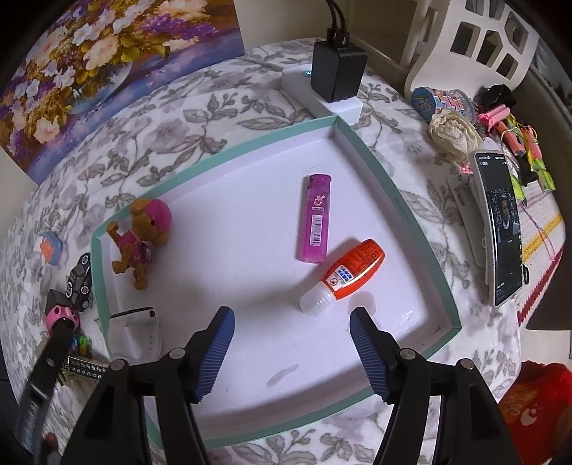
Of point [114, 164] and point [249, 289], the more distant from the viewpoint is point [114, 164].
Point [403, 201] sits 6.5 inches from the camera.
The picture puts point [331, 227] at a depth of 7.4 inches.
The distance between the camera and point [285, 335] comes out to 6.5 inches.
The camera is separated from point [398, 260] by 7.0 inches.
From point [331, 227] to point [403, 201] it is 2.6 inches.
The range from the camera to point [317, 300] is 6.1 inches.
